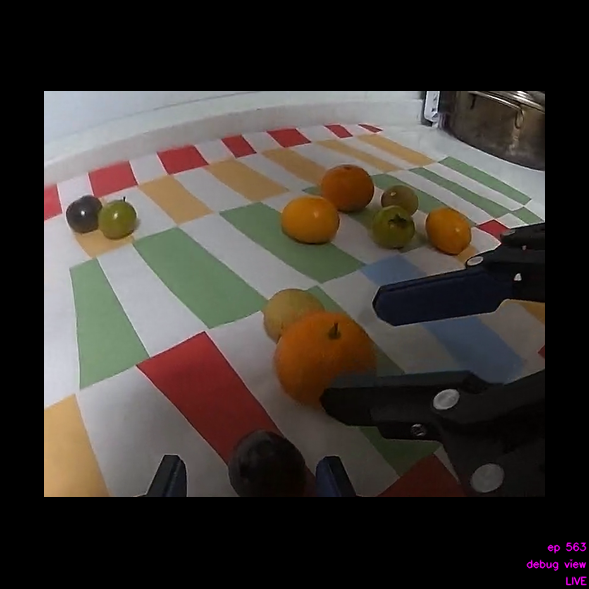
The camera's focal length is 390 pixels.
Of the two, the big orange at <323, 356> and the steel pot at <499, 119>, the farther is the steel pot.
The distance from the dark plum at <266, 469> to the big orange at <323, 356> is 46 mm.
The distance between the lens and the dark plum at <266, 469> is 113 mm.
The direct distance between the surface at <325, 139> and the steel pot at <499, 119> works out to 275 mm.
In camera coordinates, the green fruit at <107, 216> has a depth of 253 mm.
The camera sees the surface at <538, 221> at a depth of 336 mm.
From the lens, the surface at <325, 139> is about 459 mm away.
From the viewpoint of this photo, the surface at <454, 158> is 428 mm away.
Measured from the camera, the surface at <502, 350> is 190 mm away.
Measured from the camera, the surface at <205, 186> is 336 mm away.
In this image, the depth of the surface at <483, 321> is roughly 207 mm.
